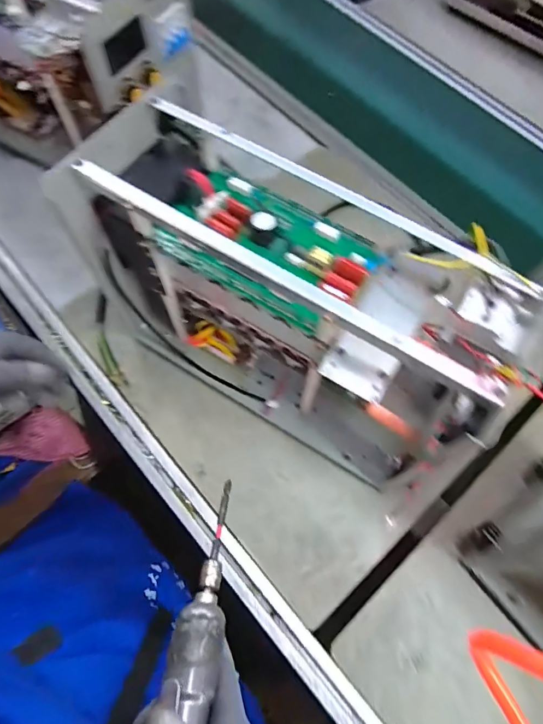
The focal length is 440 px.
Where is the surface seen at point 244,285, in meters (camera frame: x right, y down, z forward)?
(-0.026, -0.075, 0.435)

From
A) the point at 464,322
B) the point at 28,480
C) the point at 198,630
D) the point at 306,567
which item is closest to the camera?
the point at 198,630

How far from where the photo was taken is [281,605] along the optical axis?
0.55m

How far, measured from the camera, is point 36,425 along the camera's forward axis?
76.3 centimetres

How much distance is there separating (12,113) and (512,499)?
104.4 cm

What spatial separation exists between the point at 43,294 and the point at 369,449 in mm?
590

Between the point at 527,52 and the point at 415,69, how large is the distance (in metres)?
0.33

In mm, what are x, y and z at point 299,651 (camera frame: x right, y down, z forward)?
(35, 354, 531)

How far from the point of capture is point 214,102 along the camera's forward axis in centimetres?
81.9

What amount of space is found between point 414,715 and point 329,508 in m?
0.25

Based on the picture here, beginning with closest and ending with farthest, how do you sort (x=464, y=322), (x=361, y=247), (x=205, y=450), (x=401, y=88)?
(x=464, y=322) → (x=361, y=247) → (x=205, y=450) → (x=401, y=88)

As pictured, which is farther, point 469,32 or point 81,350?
point 469,32

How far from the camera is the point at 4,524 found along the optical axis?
935 mm

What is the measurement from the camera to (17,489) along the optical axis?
868mm

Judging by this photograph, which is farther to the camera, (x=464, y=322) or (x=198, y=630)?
(x=464, y=322)

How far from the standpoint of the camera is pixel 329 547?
57.9 centimetres

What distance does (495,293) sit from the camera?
16.31 inches

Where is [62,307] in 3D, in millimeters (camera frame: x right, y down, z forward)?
(-351, -92, 750)

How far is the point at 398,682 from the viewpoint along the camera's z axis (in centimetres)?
51.8

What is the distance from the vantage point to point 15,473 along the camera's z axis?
0.85 m

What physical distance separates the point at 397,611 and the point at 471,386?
0.36 m

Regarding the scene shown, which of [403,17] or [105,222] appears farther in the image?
[403,17]

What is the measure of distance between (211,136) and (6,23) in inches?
16.18
